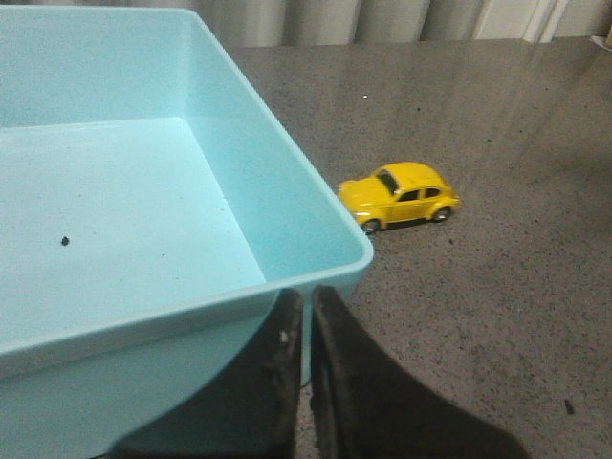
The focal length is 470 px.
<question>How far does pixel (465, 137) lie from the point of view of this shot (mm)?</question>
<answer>In this image, the depth of pixel (465, 137) is roughly 519 millimeters.</answer>
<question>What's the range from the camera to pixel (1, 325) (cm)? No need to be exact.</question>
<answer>Measured from the camera, pixel (1, 325) is 25 centimeters away.</answer>
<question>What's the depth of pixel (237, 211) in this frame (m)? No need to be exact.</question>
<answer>The distance between the lens and pixel (237, 211) is 0.33 meters.</answer>
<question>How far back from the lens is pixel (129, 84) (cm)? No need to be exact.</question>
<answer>Measured from the camera, pixel (129, 84) is 39 centimeters away.</answer>
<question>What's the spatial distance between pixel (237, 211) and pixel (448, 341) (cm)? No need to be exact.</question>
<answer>The distance separating pixel (237, 211) and pixel (448, 341) is roughly 16 centimeters.</answer>
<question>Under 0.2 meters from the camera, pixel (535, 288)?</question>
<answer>no</answer>
